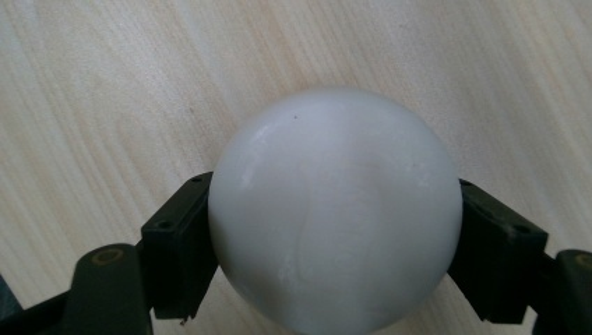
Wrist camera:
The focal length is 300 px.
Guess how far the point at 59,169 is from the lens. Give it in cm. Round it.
approx. 11cm
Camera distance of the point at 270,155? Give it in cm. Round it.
approx. 7cm
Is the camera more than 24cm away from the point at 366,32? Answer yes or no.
no
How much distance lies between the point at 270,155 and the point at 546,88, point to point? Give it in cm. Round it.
approx. 10cm
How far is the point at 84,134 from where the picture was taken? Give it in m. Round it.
approx. 0.11m
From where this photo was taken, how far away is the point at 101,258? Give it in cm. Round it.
approx. 6cm
